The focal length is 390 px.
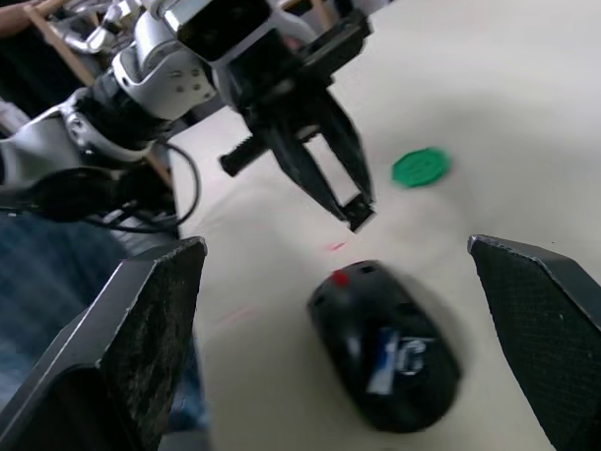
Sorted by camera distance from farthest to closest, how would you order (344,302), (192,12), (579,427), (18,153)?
(18,153), (344,302), (192,12), (579,427)

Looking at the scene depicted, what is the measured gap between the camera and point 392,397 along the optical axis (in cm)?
18.5

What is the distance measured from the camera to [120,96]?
0.898ft

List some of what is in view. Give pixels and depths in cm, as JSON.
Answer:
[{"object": "green dish", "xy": [418, 166], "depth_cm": 31.8}]

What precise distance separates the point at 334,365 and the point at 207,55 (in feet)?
0.589

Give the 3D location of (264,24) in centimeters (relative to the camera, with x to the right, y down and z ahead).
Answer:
(-1.9, -10.5, 19.6)

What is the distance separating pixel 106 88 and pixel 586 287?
306 millimetres

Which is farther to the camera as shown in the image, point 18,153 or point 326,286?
point 18,153

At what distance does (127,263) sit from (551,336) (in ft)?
0.266

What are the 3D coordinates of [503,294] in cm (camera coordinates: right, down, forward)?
(4.6, 1.6, 8.7)

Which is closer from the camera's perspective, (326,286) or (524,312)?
(524,312)

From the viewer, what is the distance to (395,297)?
213 millimetres

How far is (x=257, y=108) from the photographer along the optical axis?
0.209m

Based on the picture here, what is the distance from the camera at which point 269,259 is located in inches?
12.83

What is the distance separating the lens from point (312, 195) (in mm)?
185

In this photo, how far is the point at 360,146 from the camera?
0.190 meters

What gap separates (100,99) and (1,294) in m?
0.480

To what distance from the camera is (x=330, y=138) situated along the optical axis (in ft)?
0.657
